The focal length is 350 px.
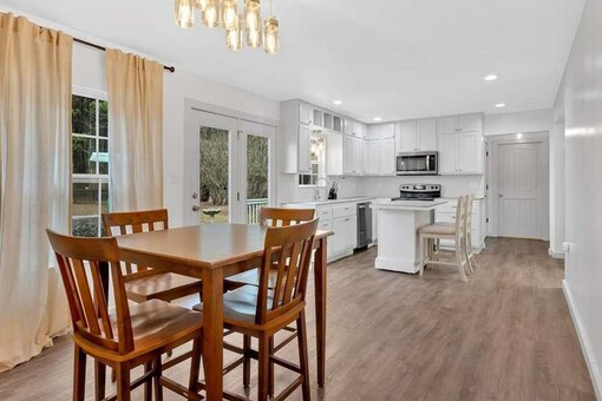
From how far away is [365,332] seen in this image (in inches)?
113

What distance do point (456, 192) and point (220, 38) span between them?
5.35 m

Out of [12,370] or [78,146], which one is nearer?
[12,370]

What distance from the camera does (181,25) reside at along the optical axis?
1.67 m

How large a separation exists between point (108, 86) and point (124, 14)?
681 millimetres

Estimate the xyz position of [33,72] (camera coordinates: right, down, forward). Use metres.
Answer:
(-1.91, -0.92, 2.41)

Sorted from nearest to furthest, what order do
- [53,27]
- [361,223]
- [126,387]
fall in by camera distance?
[126,387] → [53,27] → [361,223]

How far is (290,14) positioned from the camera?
245cm

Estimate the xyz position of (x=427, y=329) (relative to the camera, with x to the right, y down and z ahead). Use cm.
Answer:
(101, 103, 293)

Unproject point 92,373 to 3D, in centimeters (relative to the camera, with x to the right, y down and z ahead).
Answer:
(-131, 108, 223)

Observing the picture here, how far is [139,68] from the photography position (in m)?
3.10

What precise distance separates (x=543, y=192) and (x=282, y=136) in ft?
17.6

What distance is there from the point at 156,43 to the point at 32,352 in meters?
2.54

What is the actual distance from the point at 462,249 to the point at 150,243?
419 cm

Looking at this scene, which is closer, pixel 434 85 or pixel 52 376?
pixel 52 376

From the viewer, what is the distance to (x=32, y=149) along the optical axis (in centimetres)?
243

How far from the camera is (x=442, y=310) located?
131 inches

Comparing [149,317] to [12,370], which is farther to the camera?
[12,370]

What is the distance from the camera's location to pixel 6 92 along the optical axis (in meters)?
2.28

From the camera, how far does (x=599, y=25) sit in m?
1.96

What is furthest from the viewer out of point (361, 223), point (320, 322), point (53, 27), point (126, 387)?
point (361, 223)

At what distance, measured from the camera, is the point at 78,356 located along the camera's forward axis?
56.9 inches

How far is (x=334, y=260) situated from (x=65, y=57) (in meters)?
4.08
